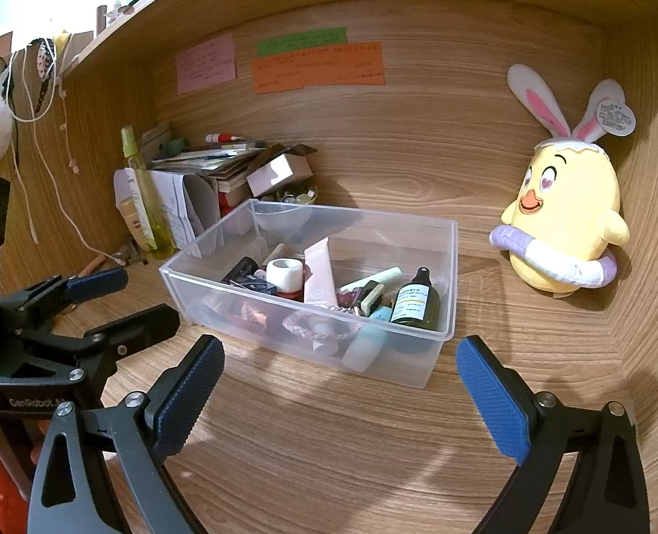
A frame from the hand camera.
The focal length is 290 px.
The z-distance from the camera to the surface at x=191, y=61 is 38 centimeters.
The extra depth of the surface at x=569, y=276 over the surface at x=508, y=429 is 13 centimeters.
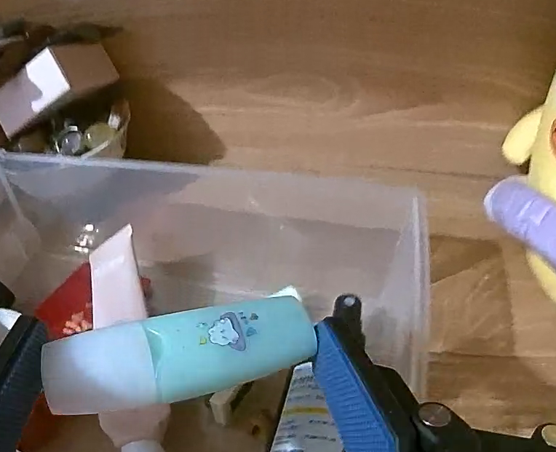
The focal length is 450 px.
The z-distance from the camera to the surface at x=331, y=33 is 28 centimeters.
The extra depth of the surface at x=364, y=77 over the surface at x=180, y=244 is 4 centimeters.
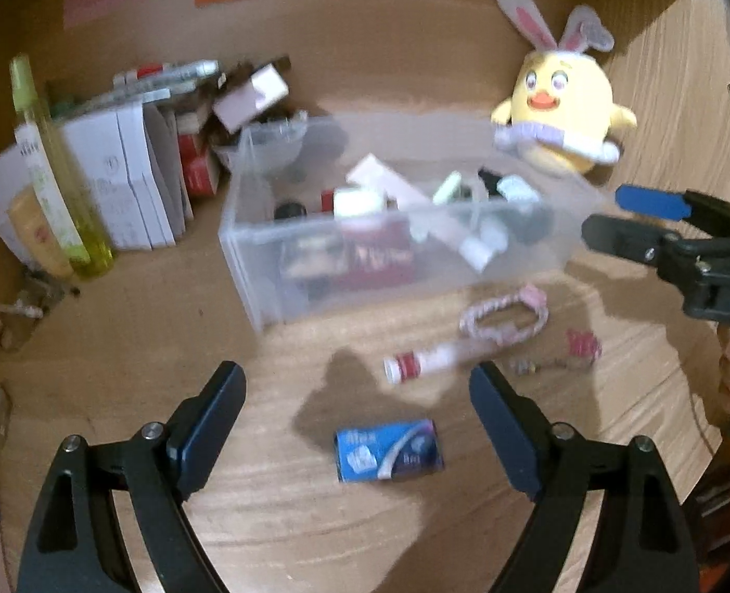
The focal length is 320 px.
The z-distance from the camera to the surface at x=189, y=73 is 19 centimeters.
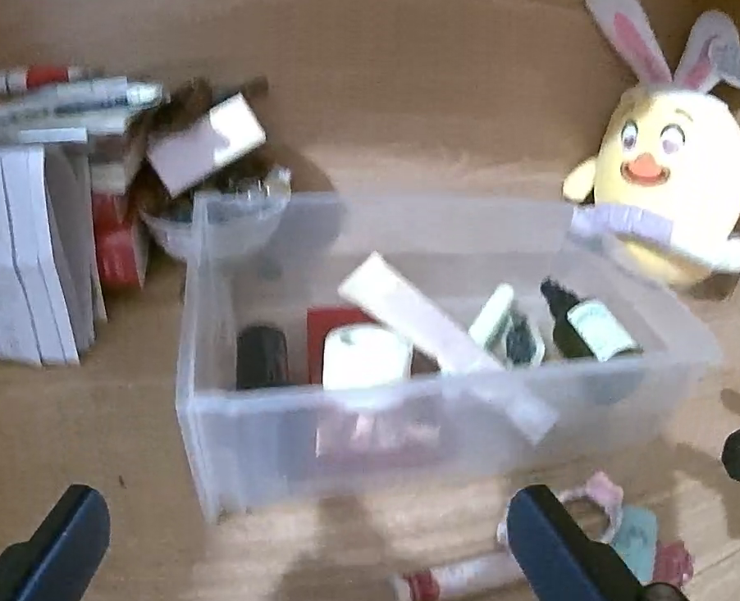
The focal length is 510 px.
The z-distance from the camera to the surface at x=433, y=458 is 21 centimeters.
